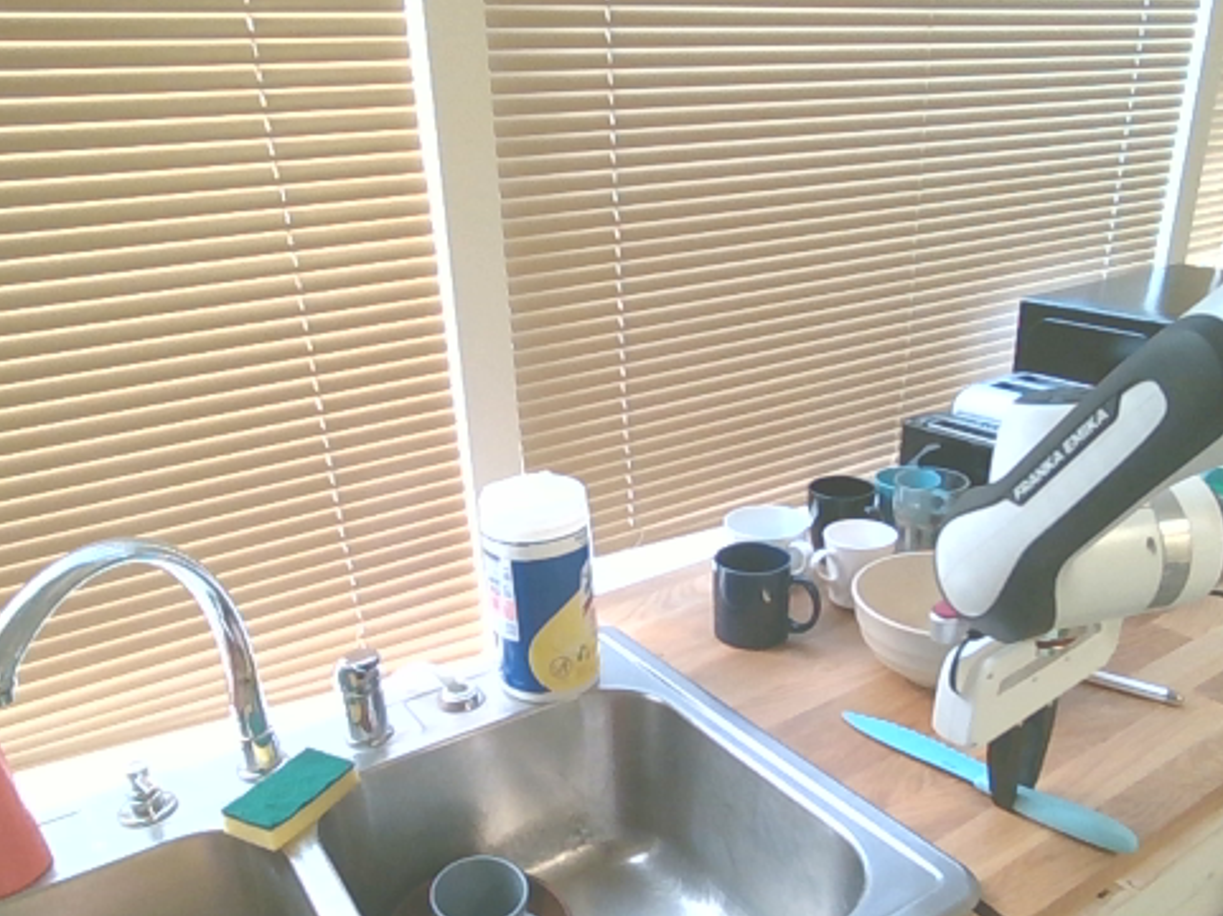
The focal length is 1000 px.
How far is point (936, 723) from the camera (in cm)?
75.6
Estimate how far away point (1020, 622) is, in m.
0.605
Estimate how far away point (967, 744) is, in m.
0.740
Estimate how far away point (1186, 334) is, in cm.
47.8
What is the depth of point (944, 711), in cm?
74.7
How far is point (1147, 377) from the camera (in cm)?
49.5
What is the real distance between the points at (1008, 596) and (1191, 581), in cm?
12.3
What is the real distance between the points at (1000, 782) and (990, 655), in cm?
15.5
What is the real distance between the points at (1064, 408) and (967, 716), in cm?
22.8
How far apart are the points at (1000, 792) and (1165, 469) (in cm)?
41.6
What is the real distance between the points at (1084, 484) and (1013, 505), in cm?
5.3
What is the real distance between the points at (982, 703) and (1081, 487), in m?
0.245
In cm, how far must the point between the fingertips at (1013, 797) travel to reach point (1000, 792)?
2.3
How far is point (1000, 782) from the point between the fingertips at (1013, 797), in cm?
3.2
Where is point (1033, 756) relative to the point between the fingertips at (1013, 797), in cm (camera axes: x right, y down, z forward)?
0.9, -3.8, -1.8
